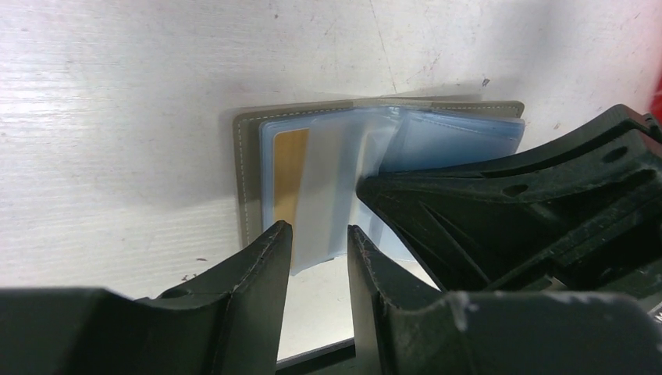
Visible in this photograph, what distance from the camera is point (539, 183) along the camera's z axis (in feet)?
0.420

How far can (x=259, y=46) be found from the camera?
134mm

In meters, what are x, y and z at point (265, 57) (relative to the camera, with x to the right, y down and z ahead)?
(-0.026, -0.055, 0.137)

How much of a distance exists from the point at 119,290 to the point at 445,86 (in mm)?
201

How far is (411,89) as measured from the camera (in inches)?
6.87

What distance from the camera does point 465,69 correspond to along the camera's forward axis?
182 mm

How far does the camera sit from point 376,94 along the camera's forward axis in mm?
168

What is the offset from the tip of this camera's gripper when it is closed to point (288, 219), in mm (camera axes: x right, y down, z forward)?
(-17, -2, 36)

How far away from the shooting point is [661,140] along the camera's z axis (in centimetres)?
12.4

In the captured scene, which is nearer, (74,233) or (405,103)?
(74,233)

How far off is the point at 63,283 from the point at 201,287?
4.86 inches

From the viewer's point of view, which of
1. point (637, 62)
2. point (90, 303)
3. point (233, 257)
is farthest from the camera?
point (637, 62)

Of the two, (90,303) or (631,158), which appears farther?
(631,158)

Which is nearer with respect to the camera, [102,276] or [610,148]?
[610,148]

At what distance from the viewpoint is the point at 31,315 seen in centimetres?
3.1

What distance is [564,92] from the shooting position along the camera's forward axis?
227 millimetres

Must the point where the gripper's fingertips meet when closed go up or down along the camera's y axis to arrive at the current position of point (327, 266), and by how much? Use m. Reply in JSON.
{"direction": "down", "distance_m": 0.033}

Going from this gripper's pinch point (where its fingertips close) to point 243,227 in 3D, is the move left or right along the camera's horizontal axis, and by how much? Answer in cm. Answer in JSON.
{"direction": "left", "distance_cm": 4.0}

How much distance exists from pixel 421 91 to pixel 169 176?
13.1cm

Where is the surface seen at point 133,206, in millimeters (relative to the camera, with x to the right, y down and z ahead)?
(-87, 7, 149)

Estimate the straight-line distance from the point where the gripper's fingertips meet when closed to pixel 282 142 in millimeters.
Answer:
44

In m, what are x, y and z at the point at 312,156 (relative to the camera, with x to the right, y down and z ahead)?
(-0.008, -0.018, 0.171)

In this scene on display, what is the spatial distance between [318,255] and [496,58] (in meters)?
0.154

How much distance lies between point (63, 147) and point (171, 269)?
0.256 ft

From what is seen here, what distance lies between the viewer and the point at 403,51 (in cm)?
16.0

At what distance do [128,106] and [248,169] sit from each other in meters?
0.056

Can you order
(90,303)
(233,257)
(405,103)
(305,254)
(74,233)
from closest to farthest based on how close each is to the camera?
1. (90,303)
2. (233,257)
3. (74,233)
4. (405,103)
5. (305,254)
